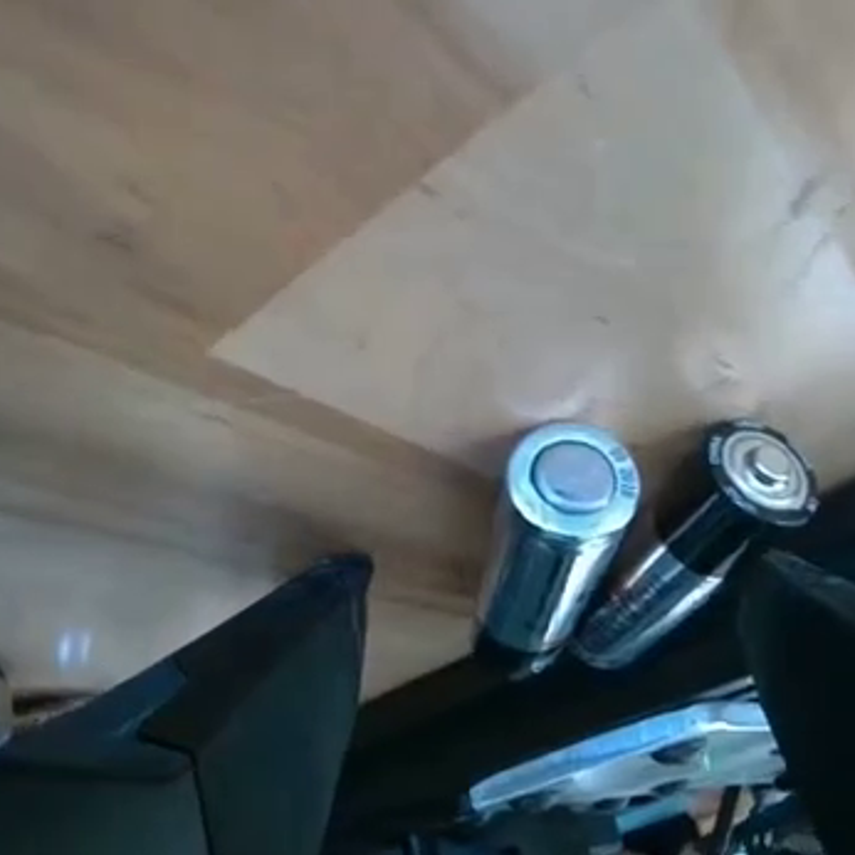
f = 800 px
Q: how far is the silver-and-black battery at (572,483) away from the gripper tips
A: My estimate: 2.7 cm.
